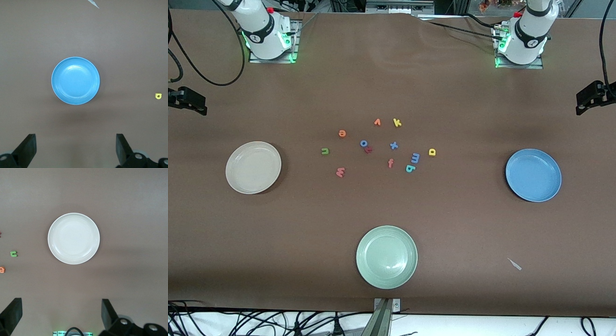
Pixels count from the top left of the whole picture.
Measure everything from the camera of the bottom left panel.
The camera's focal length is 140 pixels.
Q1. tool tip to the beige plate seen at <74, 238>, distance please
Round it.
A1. 0.39 m

